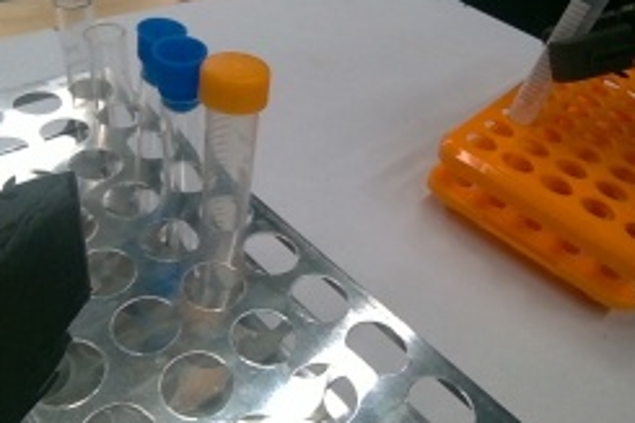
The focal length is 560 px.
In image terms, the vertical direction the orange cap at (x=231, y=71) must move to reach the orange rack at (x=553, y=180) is down.
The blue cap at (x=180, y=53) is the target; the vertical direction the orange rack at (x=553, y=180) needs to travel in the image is up.
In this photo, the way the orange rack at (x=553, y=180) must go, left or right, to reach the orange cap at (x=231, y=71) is left.
